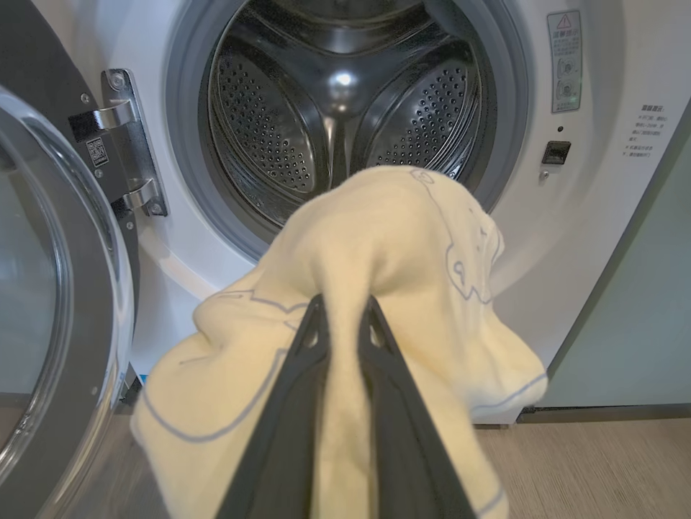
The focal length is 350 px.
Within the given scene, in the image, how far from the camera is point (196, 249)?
0.401 metres

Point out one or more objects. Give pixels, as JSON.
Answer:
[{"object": "garment", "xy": [391, 245]}, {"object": "drum", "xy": [348, 107]}]

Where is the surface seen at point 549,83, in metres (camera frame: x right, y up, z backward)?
(0.175, 0.151, -0.293)

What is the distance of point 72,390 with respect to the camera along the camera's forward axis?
0.818 feet

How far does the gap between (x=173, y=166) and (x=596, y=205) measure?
0.419m

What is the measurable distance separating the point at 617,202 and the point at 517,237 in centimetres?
9.8

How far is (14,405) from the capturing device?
0.831 ft

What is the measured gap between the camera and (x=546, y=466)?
1.858 feet

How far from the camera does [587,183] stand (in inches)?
13.11

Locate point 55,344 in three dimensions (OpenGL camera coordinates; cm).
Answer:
(-22.3, -6.6, -26.6)

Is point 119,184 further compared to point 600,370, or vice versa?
point 600,370

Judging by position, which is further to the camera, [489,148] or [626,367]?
[626,367]

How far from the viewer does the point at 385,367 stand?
2.93 inches

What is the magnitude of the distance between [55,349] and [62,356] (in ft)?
0.034

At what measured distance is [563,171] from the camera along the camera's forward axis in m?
0.341

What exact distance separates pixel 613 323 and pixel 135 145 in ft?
1.923

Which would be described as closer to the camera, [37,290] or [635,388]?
[37,290]

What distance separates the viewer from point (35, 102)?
222 millimetres
